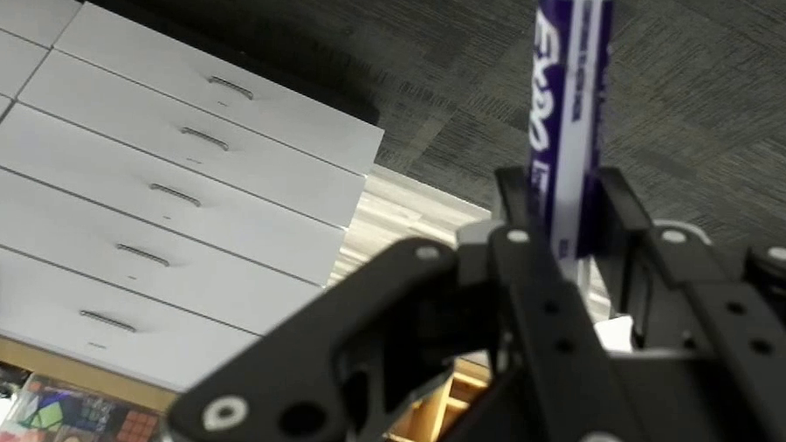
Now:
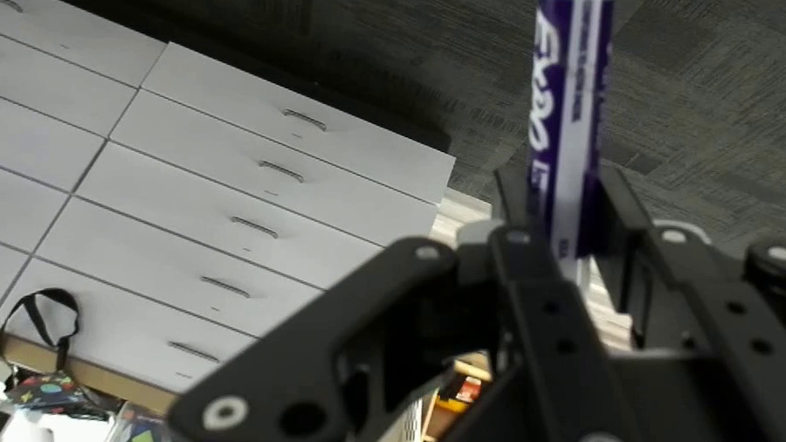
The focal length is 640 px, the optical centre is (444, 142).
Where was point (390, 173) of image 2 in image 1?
[318, 144]
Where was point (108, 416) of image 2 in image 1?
[11, 392]
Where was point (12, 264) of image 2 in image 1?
out of view
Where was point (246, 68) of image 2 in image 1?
[169, 33]
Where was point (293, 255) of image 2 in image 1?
[216, 224]
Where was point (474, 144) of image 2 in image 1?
[403, 119]
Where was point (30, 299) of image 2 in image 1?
out of view
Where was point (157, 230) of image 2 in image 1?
[70, 196]
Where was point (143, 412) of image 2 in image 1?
[52, 384]
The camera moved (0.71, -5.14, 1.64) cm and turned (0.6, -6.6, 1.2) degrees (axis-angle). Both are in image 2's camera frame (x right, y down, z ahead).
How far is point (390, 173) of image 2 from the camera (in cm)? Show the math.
Same point in image 1: (318, 144)
Lens distortion: small
Corrected for the turn = (318, 144) rotated by (-0.6, 6.6, -1.2) degrees = (393, 152)
Shift in y = 152 - 173 = -21 px
Pixels from centre = 152 - 142 = 10 px
Depth = (focal length × move down - pixels from centre × move ahead) / shift = (640 × (-5.14) - 10 × 1.64) / (-21) = (-3289.6 - 16.4) / (-21) = -3306 / (-21) = 157.4 cm
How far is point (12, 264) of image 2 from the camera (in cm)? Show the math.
Same point in image 1: out of view, so can't triangulate
Depth by eye ≈ 131.6 cm
